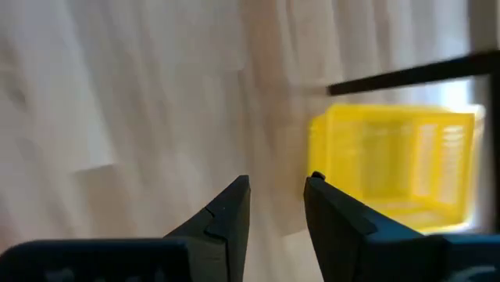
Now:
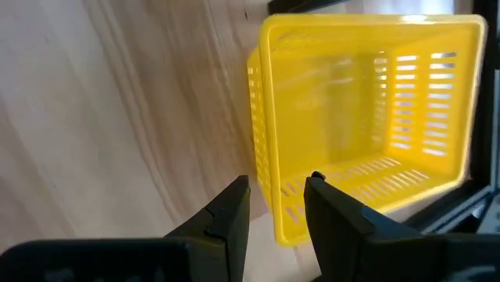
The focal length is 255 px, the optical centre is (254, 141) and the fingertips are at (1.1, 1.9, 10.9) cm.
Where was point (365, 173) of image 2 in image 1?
[389, 209]
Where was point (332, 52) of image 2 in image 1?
[373, 123]
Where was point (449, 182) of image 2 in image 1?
[456, 224]
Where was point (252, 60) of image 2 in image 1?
[317, 122]
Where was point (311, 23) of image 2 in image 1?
[361, 109]
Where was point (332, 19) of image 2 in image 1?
[375, 107]
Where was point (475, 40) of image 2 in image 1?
[472, 122]
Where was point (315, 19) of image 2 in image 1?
[364, 107]
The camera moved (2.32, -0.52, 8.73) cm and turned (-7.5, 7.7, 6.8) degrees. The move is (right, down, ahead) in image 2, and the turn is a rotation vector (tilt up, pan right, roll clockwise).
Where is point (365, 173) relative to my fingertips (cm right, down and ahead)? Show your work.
Same point in image 1: (389, 209)
Lens distortion: small, but there's too little parallax to triangulate reliably
Depth by eye ≈ 20.0 cm
Right of the camera = (x − centre x) × depth / focal length = (365 − 254) × 20.0 / 255 = 8.7 cm
Down from the camera = (y − centre y) × depth / focal length = (173 − 141) × 20.0 / 255 = 2.5 cm
From the fingertips = (right, down, depth) − fingertips = (8.7, 2.5, 20.0) − (1.1, 1.9, 10.9) = (7.6, 0.6, 9.1) cm
Between the fingers? no
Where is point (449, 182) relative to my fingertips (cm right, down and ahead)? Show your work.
Same point in image 1: (456, 224)
Lens distortion: small
Corrected for the turn = (456, 224) rotated by (7.5, -7.7, -6.8) degrees = (407, 163)
Shift in x = 407 − 449 = -42 px
Pixels from centre = 407 − 254 = 153 px
Depth = (focal length × move right − pixels from centre × move ahead) / shift = (255 × 2.32 − 153 × 8.73) / (-42) = (591.6 − 1335.69) / (-42) = -744.09 / (-42) = 17.7 cm
Right of the camera ≈ 13.7 cm
Down from the camera ≈ 2.9 cm
From the fingertips = (right, down, depth) − fingertips = (13.7, 2.9, 17.7) − (1.1, 1.9, 10.9) = (12.6, 1.0, 6.8) cm
Between the fingers? no
